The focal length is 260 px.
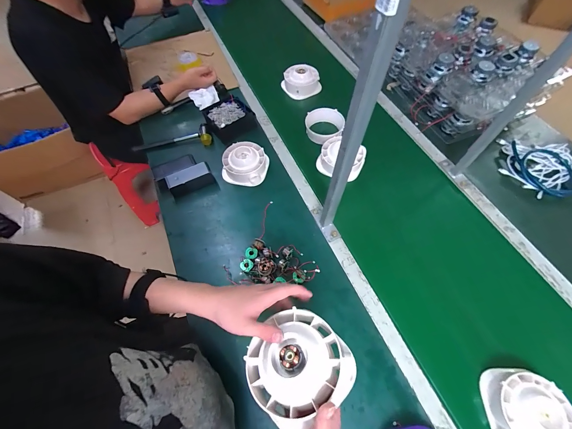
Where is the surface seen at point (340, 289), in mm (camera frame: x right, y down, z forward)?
(136, 186, 641)

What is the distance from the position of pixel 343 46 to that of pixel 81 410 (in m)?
1.387

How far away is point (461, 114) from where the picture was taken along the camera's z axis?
2.577ft

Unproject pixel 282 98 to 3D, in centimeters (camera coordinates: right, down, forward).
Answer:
(-2.1, -70.3, 156.3)

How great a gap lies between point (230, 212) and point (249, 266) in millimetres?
174

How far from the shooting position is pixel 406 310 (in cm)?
77.4

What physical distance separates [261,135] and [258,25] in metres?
0.877

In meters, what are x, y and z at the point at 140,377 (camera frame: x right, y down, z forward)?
(-0.150, 0.168, 0.265)

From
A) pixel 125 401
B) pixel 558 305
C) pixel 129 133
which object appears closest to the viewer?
pixel 125 401

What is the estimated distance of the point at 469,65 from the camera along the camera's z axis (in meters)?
0.807

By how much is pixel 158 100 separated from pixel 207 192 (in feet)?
1.368

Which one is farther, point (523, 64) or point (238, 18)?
point (238, 18)

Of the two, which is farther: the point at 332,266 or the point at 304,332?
the point at 332,266

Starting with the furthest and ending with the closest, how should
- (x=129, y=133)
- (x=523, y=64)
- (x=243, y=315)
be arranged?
1. (x=129, y=133)
2. (x=523, y=64)
3. (x=243, y=315)

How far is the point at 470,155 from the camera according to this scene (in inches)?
27.93

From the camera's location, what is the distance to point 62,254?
309 millimetres

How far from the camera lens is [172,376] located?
30.2 centimetres

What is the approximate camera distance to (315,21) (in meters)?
1.184

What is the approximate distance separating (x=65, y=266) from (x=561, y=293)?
38.31 inches

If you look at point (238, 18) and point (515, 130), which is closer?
point (515, 130)

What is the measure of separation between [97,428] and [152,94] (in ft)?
3.144

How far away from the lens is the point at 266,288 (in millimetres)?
385

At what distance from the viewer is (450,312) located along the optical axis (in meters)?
0.723
